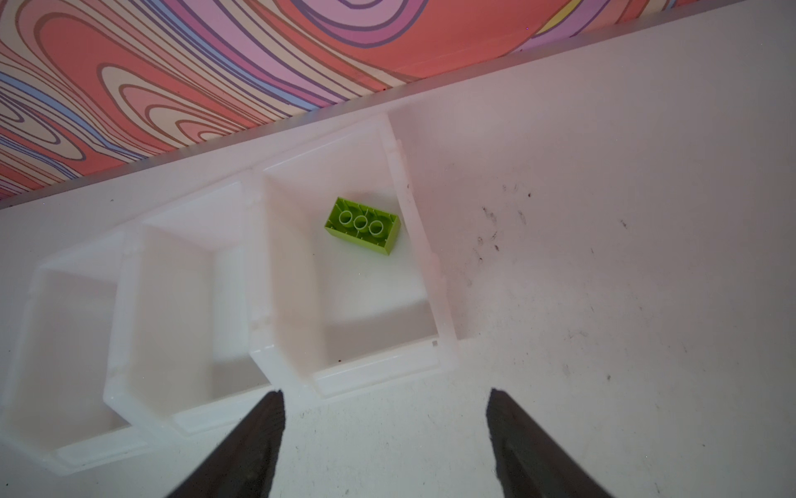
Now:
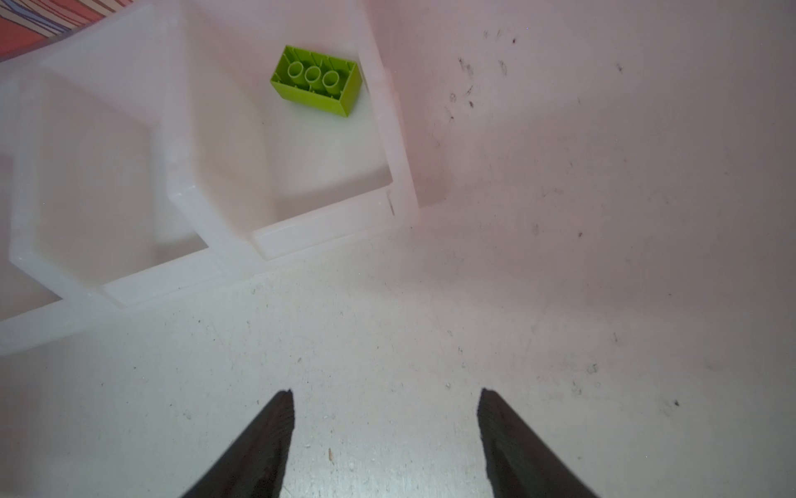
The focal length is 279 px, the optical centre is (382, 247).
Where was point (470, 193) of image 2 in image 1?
[502, 330]
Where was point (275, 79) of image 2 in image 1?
[328, 225]
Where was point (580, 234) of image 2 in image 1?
[608, 378]
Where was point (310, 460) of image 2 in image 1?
out of view
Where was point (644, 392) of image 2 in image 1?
out of view
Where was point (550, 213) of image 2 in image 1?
[578, 355]
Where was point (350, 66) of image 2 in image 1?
[392, 218]
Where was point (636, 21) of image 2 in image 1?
[632, 185]
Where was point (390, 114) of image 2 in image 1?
[439, 294]
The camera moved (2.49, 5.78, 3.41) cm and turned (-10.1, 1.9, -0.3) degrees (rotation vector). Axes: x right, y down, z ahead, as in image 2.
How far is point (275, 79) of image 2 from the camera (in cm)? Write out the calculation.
Match in image 1: (328, 225)
Lens distortion: small, but non-square pixels can throw off triangulation
Depth: about 21.8 cm
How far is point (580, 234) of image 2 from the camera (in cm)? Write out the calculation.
Match in image 1: (608, 378)
Lens distortion: small, but non-square pixels can throw off triangulation
Depth: about 17.7 cm
